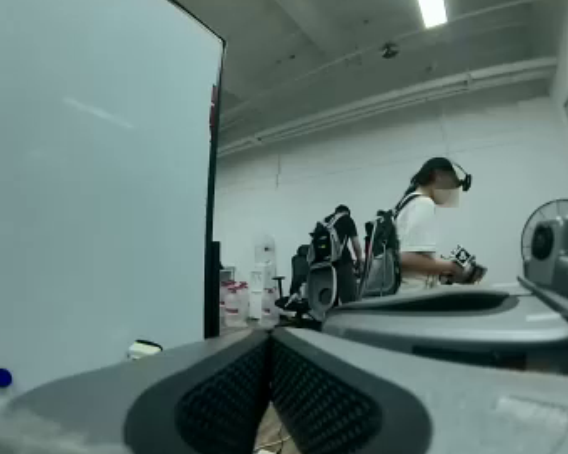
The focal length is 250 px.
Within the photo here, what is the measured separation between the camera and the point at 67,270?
13.51 inches

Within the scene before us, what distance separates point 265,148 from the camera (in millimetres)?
4185

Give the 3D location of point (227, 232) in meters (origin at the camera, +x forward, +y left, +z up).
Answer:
(4.604, 1.049, -0.104)

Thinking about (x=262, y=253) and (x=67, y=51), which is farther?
(x=262, y=253)

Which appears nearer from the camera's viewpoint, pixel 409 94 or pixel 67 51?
pixel 67 51

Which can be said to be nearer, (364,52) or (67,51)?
(67,51)

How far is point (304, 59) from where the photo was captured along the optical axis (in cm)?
302.1

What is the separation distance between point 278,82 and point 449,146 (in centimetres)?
253.4

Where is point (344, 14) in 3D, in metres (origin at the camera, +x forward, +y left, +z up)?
(2.216, -0.731, 2.322)

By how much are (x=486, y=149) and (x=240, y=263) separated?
12.882ft

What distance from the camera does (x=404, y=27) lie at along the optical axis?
2.28m

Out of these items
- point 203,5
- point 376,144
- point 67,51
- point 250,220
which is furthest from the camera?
point 250,220

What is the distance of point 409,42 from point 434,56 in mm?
394

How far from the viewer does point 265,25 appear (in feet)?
8.21

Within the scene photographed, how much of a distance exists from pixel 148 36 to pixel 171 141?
25.9 centimetres

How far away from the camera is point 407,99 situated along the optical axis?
2742mm

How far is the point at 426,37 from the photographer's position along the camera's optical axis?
7.213ft

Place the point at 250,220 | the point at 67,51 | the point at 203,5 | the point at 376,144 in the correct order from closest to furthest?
the point at 67,51
the point at 203,5
the point at 376,144
the point at 250,220

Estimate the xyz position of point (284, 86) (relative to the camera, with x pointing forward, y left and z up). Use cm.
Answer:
(332.6, -3.1, 203.6)

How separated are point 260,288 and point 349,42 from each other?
3.51 metres

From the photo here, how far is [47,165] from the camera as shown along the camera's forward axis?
302 millimetres

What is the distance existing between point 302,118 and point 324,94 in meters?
0.47

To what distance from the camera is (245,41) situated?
270.8 centimetres
